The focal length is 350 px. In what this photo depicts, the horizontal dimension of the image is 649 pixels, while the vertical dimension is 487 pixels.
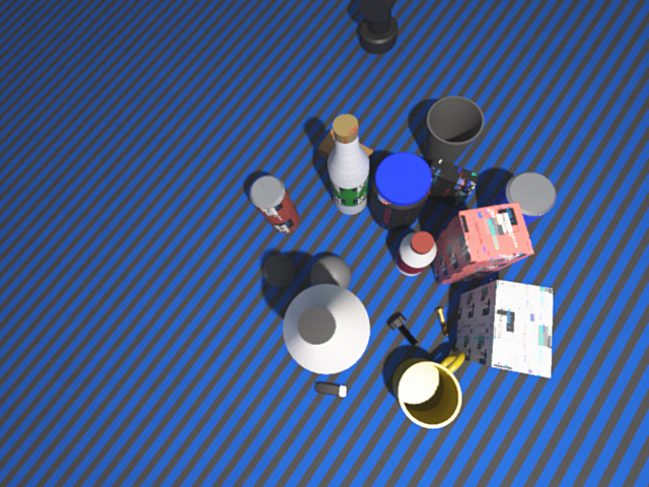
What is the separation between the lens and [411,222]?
57.5 centimetres

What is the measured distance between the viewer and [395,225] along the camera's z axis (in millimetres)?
570

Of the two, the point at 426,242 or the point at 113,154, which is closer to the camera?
the point at 426,242

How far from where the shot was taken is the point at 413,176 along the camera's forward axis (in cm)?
48.7

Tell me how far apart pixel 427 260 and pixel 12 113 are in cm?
92.5

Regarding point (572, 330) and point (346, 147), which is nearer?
point (346, 147)

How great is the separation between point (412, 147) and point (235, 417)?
1.824 ft

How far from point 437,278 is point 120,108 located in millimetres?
726

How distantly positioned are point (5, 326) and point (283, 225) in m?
0.548

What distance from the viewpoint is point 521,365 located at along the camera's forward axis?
389 millimetres

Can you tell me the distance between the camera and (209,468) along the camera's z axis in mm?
541

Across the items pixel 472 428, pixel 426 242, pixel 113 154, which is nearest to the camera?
pixel 426 242

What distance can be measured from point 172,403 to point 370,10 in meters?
0.756

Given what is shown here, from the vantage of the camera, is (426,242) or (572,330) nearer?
(426,242)

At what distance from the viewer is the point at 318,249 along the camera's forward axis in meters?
0.613

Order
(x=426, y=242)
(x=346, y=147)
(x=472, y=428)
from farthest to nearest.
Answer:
(x=472, y=428) → (x=426, y=242) → (x=346, y=147)

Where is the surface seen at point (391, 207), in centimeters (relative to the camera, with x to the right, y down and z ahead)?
(9.7, -5.2, 49.9)

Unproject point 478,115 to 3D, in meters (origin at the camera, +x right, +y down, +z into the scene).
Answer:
(0.238, -0.199, 0.538)

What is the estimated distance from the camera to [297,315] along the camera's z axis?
12.64 inches

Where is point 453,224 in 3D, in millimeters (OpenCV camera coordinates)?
(163, -24, 439)

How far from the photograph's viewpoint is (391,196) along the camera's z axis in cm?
48.3

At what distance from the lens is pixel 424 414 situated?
50.8cm

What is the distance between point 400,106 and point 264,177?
0.329 metres
